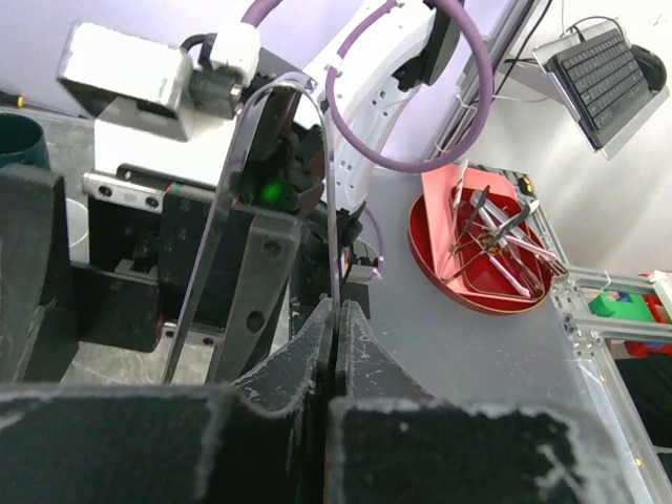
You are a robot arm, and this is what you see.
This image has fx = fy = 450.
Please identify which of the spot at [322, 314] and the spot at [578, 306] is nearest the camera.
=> spot at [322, 314]
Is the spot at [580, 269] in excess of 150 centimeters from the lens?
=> no
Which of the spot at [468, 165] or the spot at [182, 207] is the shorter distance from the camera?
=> spot at [182, 207]
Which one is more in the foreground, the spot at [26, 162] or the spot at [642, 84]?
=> spot at [26, 162]
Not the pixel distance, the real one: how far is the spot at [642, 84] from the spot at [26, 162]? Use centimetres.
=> 100.0
